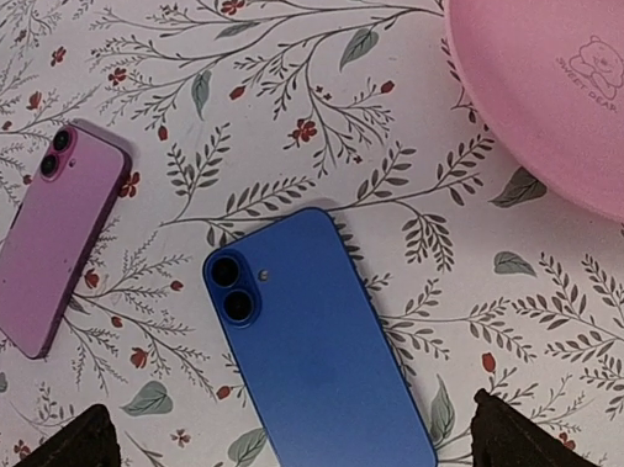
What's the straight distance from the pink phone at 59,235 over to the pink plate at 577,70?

approx 32.0 cm

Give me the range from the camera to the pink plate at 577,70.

Maybe 19.3 cm.

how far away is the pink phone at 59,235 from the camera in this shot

It's about 22.4 cm away.

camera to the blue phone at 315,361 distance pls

Roughly 19.0 cm.

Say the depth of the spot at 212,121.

Somewhere near 22.7 cm.

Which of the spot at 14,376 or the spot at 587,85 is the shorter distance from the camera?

The closer one is the spot at 587,85.

